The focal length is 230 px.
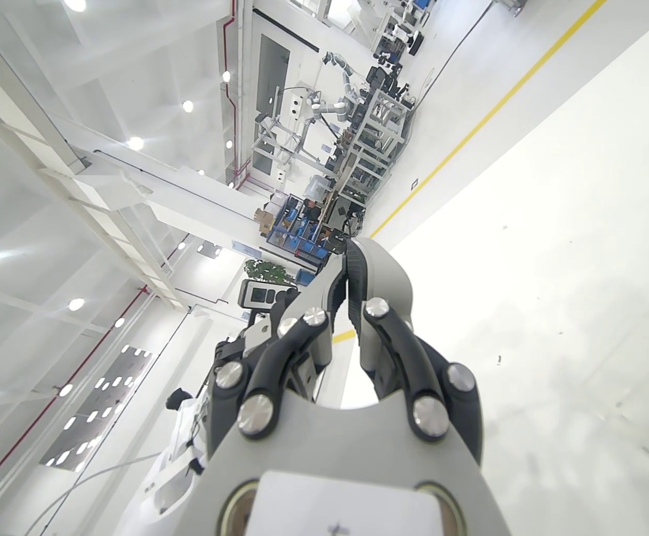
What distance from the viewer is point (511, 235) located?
1.073ft

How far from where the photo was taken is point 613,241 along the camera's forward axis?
0.683 ft

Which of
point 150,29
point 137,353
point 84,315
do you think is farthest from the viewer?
point 137,353

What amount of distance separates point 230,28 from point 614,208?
6583 millimetres

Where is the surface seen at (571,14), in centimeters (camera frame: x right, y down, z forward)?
(157.8, -162.3, 119.1)

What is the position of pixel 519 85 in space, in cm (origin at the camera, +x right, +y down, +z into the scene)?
(141.4, -132.4, 144.6)

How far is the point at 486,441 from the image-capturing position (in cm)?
26.7

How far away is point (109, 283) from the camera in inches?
223.43

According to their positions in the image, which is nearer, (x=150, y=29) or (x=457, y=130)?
(x=457, y=130)

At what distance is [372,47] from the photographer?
4593mm

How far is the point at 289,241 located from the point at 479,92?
3591mm

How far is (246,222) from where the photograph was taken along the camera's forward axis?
4545mm

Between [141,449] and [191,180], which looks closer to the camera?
[191,180]

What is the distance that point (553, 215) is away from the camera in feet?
0.91

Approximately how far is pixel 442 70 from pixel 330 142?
2.54 metres

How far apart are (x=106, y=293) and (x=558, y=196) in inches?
294.91

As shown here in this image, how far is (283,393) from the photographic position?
71mm

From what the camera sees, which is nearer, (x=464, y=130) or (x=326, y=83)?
(x=464, y=130)

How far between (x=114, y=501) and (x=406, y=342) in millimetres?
7396

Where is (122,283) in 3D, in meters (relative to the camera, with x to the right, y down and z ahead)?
(-4.694, 0.327, 5.985)

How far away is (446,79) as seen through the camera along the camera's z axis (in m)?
2.85

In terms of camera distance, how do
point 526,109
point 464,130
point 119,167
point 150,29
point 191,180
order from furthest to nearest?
point 191,180
point 119,167
point 150,29
point 464,130
point 526,109

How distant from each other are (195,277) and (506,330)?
740.4 cm
